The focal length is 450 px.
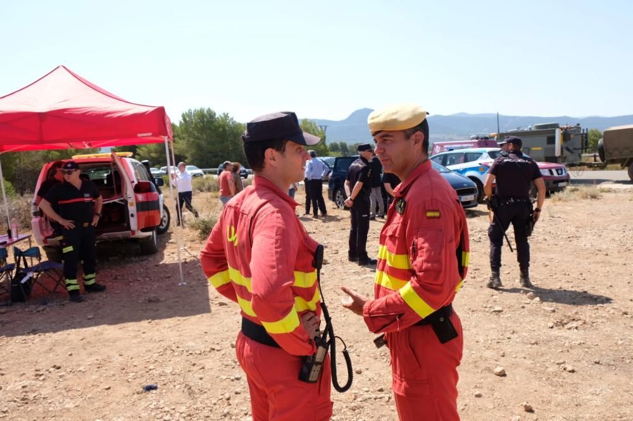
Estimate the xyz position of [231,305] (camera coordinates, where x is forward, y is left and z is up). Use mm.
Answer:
(5570, 1062, -1181)

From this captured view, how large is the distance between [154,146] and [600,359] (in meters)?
62.3

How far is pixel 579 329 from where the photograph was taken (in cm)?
432

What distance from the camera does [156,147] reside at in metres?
60.1

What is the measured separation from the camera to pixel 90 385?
12.1ft

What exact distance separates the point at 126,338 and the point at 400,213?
3861mm

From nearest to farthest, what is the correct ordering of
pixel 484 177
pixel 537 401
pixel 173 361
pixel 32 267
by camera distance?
pixel 537 401
pixel 173 361
pixel 32 267
pixel 484 177

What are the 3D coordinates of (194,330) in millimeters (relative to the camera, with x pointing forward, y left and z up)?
(4754, 1298, -1277)

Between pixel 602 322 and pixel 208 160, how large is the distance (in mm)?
57488

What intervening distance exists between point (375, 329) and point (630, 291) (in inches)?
192

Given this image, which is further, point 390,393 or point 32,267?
point 32,267

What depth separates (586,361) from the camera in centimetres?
369

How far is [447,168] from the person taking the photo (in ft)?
42.2

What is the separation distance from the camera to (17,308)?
5.77 metres

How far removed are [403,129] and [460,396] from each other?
7.45 feet

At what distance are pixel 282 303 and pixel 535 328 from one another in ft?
12.4

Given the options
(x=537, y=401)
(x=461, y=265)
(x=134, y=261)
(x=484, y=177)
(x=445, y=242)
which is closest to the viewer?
(x=445, y=242)

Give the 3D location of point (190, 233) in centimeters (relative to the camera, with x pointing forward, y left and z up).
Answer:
(1062, 299, -55)

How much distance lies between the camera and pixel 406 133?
1.95 m

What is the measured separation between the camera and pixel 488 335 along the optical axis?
427 cm

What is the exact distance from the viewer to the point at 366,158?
7.08 metres

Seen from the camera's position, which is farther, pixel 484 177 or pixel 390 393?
pixel 484 177
